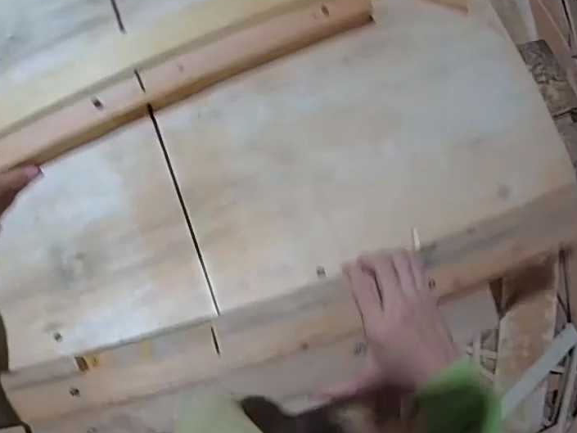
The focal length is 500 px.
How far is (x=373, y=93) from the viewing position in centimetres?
54.3

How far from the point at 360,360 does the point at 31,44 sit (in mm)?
499

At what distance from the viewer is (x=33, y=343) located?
0.44m

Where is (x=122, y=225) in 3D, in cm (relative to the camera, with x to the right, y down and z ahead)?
(-16.3, 0.9, 47.6)

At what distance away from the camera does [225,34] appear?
0.50 m

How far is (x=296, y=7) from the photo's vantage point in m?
0.52

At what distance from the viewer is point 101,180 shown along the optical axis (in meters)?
0.48

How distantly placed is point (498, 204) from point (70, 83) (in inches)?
19.45

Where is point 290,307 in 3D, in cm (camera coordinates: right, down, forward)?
(0.3, 8.2, 45.4)

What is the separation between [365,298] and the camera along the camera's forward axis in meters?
0.44

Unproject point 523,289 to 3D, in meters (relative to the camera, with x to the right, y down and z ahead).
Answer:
(0.594, 0.168, 1.141)

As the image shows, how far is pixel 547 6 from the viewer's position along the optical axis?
3.803ft

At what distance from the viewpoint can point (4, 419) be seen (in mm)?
409

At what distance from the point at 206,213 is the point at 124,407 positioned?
0.20 m

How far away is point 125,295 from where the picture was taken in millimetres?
463
